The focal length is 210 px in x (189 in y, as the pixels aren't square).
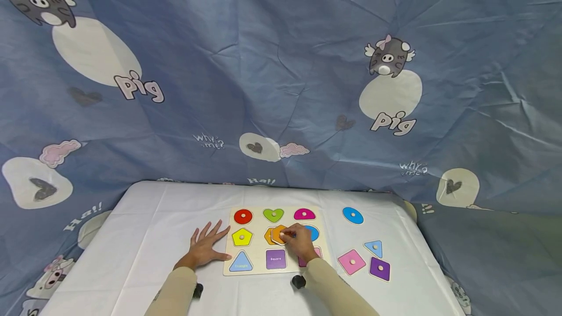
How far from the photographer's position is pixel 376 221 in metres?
0.73

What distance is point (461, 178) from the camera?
1.878 feet

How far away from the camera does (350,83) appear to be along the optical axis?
457 mm

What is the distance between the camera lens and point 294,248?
0.57m

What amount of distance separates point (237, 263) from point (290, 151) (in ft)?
1.21

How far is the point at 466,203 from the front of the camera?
1.780 feet

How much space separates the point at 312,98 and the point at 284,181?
36.2 cm

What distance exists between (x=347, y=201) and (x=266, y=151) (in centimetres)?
40.1

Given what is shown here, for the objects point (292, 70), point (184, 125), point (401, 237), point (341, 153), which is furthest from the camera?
point (401, 237)

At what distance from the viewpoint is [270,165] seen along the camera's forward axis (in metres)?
0.66

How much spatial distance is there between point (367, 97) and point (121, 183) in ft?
2.53

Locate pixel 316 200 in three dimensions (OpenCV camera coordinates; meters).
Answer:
(0.111, 0.174, 0.772)

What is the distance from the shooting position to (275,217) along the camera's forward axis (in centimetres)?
68.0

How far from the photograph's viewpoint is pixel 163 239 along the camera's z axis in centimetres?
58.7

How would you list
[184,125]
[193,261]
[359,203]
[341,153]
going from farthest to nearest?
[359,203]
[341,153]
[184,125]
[193,261]

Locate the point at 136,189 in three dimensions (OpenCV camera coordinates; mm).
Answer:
(-508, 119, 710)

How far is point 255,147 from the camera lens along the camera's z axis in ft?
1.94

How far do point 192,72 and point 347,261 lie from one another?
0.66 m

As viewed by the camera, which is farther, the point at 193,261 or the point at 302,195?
the point at 302,195

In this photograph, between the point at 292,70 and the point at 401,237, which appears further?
the point at 401,237

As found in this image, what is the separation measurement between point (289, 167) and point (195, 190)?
0.34m

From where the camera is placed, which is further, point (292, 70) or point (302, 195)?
point (302, 195)

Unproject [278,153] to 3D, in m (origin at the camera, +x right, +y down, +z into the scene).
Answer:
(-0.022, -0.013, 0.577)
